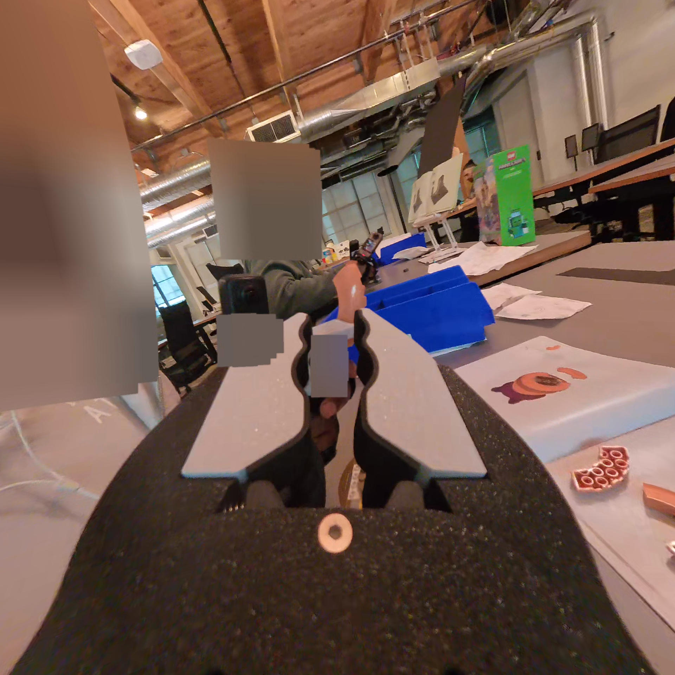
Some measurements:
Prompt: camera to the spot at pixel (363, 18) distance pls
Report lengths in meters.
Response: Around 3.650 meters.

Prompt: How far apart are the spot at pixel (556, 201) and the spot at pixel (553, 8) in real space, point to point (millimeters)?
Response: Around 4168 millimeters.

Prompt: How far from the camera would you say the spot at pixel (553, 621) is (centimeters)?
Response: Around 4.0 centimeters.

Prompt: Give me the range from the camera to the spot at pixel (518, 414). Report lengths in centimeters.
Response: Around 28.3 centimeters.

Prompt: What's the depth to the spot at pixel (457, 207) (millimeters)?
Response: Around 4018 millimeters.

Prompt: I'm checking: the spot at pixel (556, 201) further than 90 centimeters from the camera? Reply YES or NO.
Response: YES.

